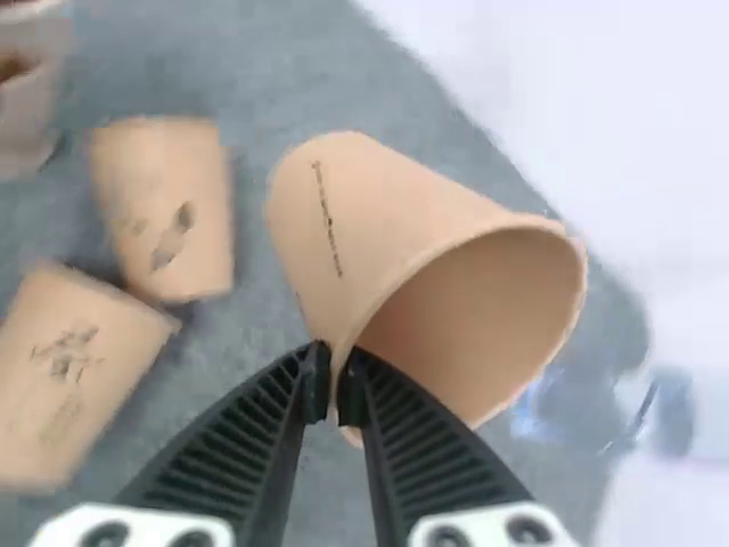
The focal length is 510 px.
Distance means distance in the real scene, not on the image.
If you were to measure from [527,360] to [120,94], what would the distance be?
275 millimetres

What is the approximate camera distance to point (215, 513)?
0.260ft

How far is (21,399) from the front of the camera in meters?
0.211

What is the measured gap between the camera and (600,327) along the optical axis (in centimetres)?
56.2

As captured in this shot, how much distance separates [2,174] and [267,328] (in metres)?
0.164

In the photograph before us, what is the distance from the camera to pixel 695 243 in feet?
1.564

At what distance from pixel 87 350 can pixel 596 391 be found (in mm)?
408

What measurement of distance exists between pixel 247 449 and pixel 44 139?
24.7 centimetres

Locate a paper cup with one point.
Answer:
[422, 261]

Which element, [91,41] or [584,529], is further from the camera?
[584,529]

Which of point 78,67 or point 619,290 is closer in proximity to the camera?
point 78,67

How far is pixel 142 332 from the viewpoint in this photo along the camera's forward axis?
233 mm

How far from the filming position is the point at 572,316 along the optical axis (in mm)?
163

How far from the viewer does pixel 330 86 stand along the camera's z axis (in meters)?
0.394

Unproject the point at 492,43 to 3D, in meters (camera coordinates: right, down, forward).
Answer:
(0.093, -0.184, 0.411)

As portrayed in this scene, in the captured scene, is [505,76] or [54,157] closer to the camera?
[54,157]

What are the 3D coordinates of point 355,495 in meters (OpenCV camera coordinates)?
(-0.014, 0.155, 0.361)

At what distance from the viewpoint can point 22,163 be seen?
26.4 centimetres
